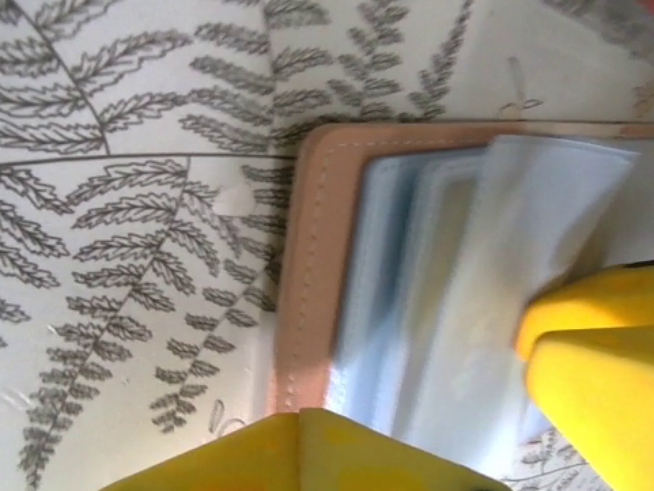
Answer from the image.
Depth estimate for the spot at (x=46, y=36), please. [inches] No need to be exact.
Depth: 2 in.
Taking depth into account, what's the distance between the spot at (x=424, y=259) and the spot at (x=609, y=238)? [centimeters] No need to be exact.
Roughly 8 cm in a straight line.
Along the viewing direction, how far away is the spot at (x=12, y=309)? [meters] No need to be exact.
About 0.07 m.
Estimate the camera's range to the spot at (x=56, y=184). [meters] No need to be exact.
About 0.06 m from the camera.
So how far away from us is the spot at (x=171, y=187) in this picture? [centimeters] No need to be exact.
Roughly 7 cm from the viewpoint.
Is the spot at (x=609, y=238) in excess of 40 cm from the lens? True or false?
false
